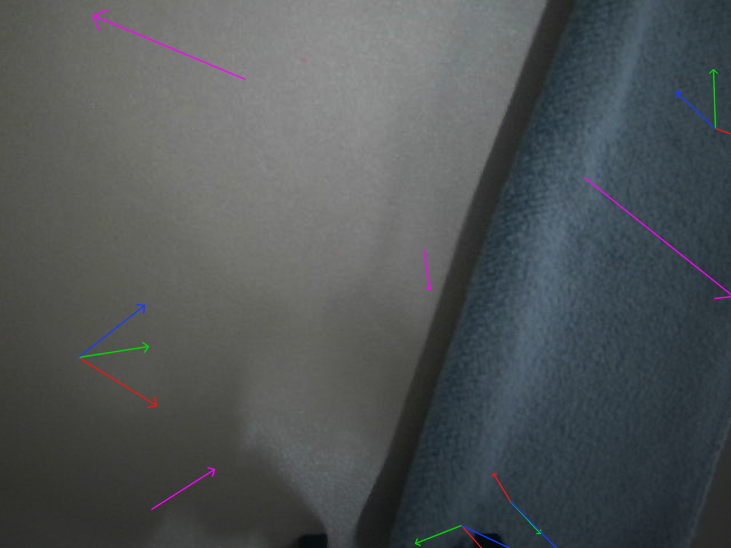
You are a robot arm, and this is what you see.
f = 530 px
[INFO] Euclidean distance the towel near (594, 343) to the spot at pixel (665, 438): 0.049 m
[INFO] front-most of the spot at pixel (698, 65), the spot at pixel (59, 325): the spot at pixel (59, 325)
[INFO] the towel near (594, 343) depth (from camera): 0.164 m
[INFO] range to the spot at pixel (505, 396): 0.152 m
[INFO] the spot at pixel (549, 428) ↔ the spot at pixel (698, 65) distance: 0.122 m
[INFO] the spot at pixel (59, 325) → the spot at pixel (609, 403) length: 0.157 m
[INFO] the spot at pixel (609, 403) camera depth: 0.169 m
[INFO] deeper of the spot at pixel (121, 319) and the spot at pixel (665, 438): the spot at pixel (665, 438)
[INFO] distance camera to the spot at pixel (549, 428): 0.161 m
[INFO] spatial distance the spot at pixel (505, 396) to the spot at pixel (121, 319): 0.104 m
